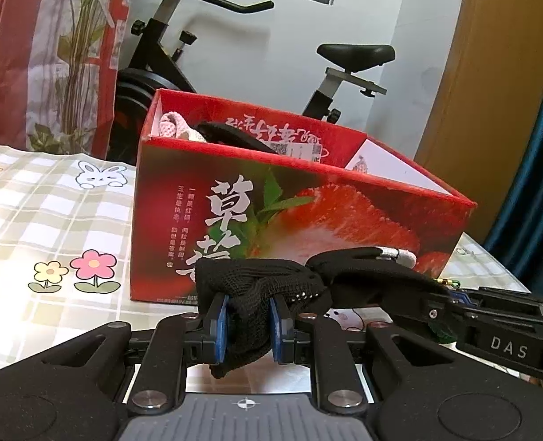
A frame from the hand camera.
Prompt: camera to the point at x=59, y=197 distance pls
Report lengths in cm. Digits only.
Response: 32.5

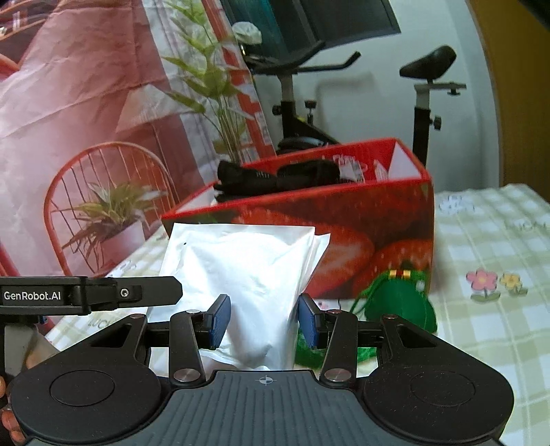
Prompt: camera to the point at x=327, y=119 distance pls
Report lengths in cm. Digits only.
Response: 123.2

